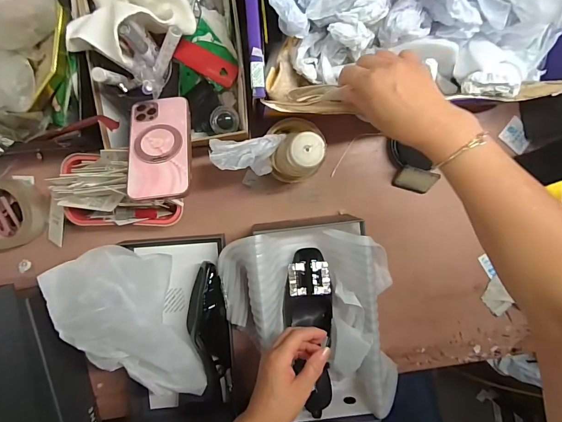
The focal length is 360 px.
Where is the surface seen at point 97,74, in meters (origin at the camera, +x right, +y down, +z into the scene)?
(-0.193, -0.143, 0.372)

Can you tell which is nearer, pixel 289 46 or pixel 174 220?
pixel 289 46

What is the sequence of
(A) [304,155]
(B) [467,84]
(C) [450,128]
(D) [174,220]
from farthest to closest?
(D) [174,220] > (B) [467,84] > (A) [304,155] > (C) [450,128]

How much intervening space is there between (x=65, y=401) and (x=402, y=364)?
52.6 cm

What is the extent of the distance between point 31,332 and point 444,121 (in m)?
0.56

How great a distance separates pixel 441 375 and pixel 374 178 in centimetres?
110.0

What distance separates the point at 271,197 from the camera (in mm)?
577

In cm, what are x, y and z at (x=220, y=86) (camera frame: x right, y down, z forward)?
(-8.8, -17.7, 51.0)

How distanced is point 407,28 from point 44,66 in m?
0.44

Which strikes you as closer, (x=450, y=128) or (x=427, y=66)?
(x=450, y=128)

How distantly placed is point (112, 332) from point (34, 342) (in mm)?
104

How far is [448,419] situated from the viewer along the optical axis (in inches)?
48.61

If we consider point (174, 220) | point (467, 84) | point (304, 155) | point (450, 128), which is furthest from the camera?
point (174, 220)

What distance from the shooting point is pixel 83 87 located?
43.6cm

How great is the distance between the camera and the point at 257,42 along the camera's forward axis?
40.6 centimetres

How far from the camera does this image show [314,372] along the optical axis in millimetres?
425

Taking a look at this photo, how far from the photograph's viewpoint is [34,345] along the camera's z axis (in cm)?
47.3

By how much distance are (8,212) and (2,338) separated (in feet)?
0.64

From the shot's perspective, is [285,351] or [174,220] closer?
[285,351]

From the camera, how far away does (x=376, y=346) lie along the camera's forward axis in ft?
1.67

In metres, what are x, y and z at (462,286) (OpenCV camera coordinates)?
(0.304, 0.128, 0.614)

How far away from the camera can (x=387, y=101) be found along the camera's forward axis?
356 mm

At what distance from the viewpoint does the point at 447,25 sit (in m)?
0.42
